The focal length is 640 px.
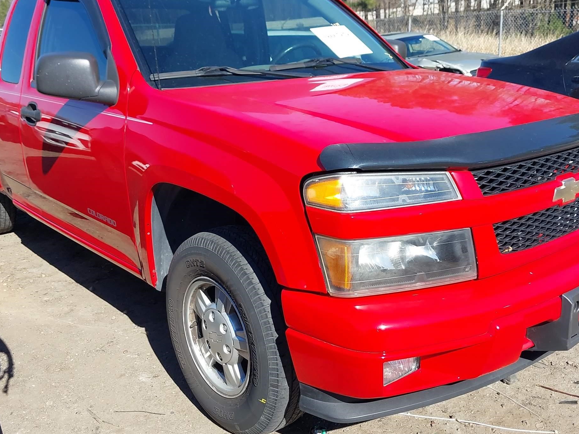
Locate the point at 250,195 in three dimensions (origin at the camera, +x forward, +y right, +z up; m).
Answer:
(2.19, -0.13, 0.08)

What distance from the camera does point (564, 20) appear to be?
20.1 metres

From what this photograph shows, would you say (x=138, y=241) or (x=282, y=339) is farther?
(x=138, y=241)

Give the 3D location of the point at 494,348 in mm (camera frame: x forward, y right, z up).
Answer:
(2092, 673, -429)

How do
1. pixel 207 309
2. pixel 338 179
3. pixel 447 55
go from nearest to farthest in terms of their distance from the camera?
pixel 338 179 < pixel 207 309 < pixel 447 55

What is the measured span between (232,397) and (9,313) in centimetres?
208

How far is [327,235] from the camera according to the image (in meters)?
1.98

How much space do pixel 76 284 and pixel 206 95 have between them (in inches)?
91.0

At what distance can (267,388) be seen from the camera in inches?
91.4

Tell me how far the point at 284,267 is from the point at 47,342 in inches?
81.8

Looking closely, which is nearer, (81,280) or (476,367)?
(476,367)

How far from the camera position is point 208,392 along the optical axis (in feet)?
8.91

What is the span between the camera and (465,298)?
6.68 ft

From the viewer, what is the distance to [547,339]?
7.27 feet

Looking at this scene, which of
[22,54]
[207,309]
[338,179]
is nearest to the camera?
[338,179]

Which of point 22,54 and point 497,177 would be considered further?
point 22,54

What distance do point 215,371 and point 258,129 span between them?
3.68ft

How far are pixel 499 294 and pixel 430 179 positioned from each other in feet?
1.47

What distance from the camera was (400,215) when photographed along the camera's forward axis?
197 centimetres

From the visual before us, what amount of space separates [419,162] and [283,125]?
1.64 feet

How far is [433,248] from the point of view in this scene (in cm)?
203

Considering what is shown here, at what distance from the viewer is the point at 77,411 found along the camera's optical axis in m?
2.94

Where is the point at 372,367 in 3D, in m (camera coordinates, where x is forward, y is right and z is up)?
(1.96, 0.25, -0.46)
